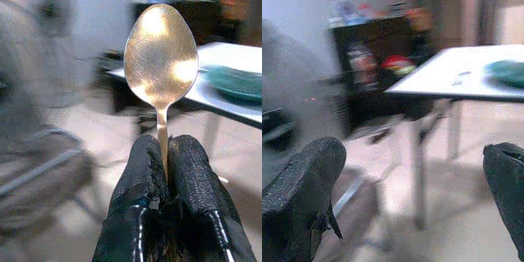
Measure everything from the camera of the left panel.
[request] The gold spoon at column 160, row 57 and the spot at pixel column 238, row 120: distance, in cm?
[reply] about 33.8 centimetres
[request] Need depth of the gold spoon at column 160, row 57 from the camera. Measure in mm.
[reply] about 119 millimetres
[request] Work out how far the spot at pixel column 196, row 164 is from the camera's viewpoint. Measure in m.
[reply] about 0.069 metres
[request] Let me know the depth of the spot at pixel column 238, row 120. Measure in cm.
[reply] about 40.0 centimetres
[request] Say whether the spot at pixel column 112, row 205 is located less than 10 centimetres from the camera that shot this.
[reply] yes
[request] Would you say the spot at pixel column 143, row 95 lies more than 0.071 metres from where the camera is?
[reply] yes
